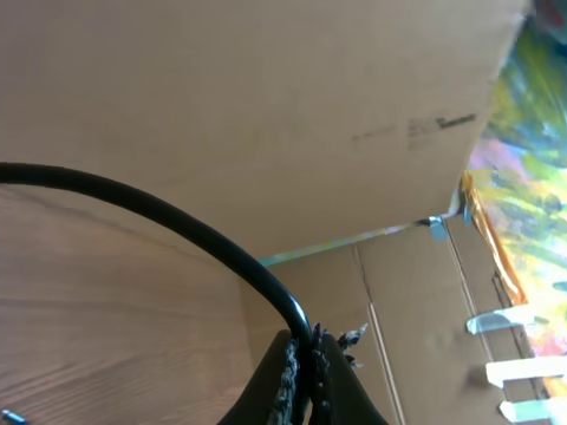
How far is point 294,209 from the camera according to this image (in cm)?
92.7

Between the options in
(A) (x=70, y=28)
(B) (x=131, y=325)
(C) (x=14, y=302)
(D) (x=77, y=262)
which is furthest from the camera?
(B) (x=131, y=325)

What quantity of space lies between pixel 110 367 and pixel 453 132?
0.75 m

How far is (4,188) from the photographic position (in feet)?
1.93

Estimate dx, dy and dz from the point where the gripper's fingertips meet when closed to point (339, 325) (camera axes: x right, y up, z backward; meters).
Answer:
(0.181, -0.338, -1.163)

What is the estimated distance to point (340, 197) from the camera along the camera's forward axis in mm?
910

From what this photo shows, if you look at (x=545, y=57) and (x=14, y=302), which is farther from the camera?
(x=545, y=57)

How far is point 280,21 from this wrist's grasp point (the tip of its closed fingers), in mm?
395

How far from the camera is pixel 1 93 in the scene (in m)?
0.43

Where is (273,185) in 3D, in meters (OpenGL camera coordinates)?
(-0.019, 0.054, -0.782)

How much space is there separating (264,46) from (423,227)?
1.00 m

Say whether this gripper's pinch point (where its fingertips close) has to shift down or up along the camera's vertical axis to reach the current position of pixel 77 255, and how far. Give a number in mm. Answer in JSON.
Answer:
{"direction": "down", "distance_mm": 41}

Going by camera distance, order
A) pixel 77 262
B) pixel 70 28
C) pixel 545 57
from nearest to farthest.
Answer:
pixel 70 28 < pixel 77 262 < pixel 545 57

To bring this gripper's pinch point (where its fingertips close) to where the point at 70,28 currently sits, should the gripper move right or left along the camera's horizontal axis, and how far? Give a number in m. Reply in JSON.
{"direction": "left", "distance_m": 0.206}

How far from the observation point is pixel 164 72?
17.57 inches

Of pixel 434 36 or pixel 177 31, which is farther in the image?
pixel 434 36

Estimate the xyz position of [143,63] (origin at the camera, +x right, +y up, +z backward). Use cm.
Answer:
(-15.2, 16.3, -42.9)

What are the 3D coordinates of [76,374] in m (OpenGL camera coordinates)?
(-0.320, -0.252, -0.614)

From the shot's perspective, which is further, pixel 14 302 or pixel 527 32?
pixel 527 32

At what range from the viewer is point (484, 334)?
113.5 centimetres

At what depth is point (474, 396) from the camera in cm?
110.0

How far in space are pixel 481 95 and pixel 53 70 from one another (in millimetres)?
597

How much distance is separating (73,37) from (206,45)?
0.12m

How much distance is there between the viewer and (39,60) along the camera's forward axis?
1.313 ft

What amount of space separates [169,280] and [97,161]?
43.6cm

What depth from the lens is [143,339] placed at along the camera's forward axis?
792 mm

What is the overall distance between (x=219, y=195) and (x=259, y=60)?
0.36m
